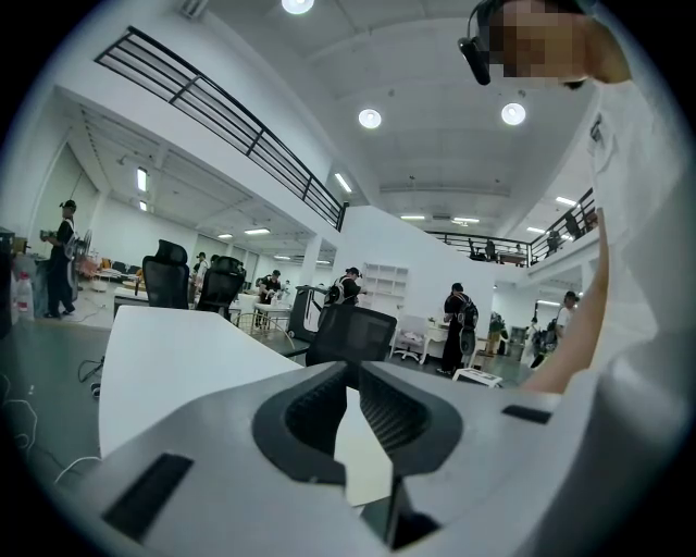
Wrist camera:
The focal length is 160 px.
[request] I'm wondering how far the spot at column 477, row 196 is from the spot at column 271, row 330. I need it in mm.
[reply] 7605 mm
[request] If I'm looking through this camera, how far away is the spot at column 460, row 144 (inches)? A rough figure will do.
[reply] 129 in
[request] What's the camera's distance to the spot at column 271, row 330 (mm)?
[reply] 3396 mm
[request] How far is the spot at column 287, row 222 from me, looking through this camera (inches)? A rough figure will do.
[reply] 149 in
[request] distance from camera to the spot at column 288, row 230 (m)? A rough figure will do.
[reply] 4.26 m
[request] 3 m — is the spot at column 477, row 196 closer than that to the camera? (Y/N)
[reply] N
